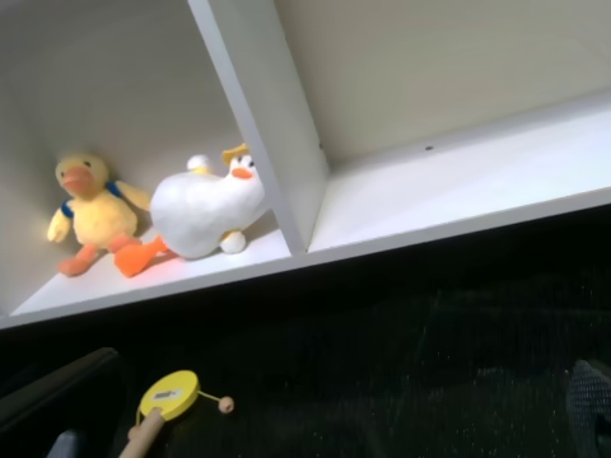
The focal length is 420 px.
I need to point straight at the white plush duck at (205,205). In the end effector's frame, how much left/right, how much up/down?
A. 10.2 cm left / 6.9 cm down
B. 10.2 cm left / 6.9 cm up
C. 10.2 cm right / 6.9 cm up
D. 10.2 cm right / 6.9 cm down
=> A
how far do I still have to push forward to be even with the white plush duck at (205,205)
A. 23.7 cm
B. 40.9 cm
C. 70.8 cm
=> A
